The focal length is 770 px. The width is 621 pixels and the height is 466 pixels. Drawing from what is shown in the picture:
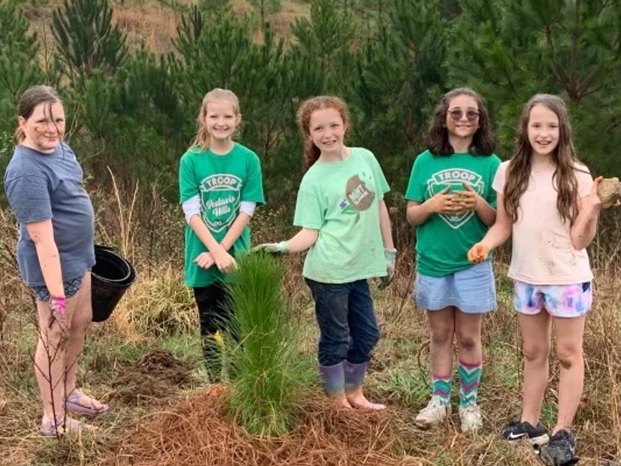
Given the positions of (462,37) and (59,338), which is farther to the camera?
(462,37)

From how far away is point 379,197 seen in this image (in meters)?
3.28

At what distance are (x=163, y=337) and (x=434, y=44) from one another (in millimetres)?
4029

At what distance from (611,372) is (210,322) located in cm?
175

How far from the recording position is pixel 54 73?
31.9ft

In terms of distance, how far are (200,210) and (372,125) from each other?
4264mm

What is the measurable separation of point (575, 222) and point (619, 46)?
3.64 metres

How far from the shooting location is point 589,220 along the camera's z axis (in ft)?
8.93

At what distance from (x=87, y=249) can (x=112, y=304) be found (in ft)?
0.96

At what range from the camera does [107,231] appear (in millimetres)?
6513

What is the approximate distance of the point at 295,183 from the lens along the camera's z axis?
776cm

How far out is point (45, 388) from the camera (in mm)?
3131

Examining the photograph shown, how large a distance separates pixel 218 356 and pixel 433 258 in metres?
1.12

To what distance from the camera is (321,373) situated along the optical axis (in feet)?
10.6

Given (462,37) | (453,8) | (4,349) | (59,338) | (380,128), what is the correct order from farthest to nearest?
1. (453,8)
2. (380,128)
3. (462,37)
4. (4,349)
5. (59,338)

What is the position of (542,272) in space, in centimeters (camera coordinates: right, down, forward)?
(85, 14, 283)

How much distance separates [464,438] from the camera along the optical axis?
3.11m

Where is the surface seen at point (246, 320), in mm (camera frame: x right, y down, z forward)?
(-238, 325, 2865)

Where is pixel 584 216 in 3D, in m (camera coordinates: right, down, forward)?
(0.97, -0.06, 2.73)

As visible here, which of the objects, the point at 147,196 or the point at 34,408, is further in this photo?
the point at 147,196

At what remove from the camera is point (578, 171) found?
111 inches

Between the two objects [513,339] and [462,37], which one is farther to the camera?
[462,37]

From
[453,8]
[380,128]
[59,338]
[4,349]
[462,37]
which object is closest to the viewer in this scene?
[59,338]
